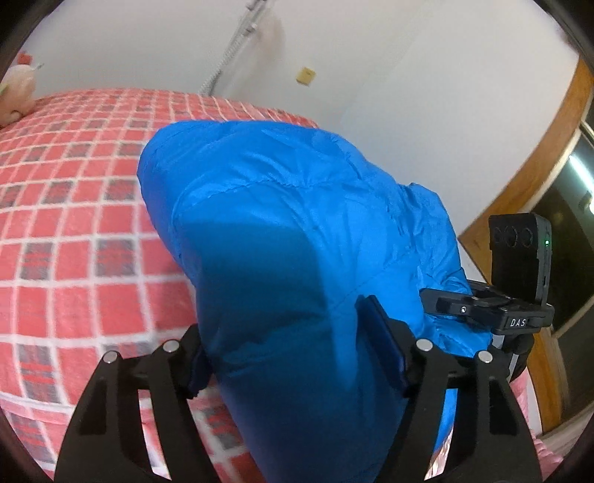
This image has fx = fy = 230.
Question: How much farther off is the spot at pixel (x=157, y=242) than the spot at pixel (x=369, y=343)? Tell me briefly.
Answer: The gap is 10.6 centimeters.

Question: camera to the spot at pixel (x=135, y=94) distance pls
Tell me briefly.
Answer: 39.1 centimeters, roughly.

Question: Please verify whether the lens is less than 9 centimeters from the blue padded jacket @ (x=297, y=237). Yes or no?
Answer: no

